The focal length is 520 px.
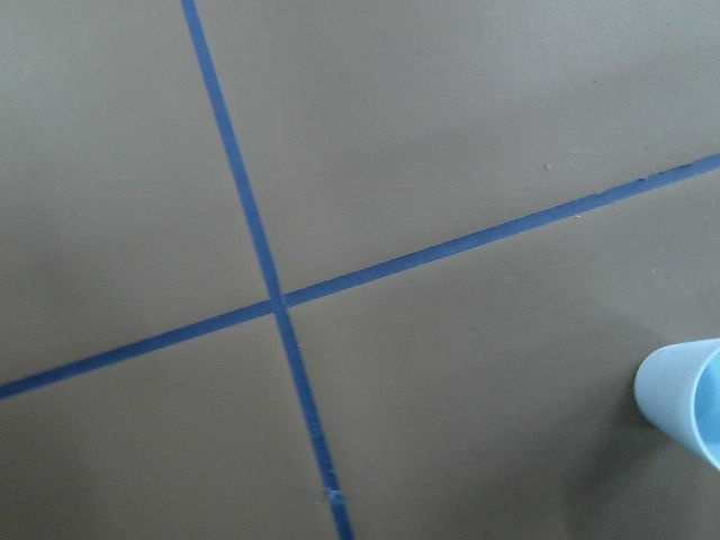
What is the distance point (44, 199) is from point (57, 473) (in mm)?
193

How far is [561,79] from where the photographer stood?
373mm

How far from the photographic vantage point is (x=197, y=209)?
37.3 cm

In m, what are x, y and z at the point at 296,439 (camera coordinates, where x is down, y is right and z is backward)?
(0.113, -0.043, -0.355)

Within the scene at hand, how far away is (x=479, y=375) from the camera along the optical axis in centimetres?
35.5

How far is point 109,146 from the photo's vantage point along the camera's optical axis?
0.38m

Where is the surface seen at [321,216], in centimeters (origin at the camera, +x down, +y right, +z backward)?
(-4.0, -2.8, -36.9)

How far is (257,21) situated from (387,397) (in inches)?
11.31

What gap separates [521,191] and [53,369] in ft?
1.15

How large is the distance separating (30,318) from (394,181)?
0.901 ft

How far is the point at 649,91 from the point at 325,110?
231 millimetres

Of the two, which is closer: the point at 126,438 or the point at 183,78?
the point at 126,438

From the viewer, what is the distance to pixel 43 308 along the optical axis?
369mm

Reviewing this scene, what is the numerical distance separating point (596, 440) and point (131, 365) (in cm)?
32.1

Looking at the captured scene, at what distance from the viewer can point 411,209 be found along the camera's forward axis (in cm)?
36.8

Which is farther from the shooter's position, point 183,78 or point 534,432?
point 183,78

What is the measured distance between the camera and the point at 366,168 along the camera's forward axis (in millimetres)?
372

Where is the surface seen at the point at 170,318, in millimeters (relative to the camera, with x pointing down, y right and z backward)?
(32, -133, -366)

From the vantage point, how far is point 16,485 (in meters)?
0.36

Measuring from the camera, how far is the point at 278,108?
378 millimetres
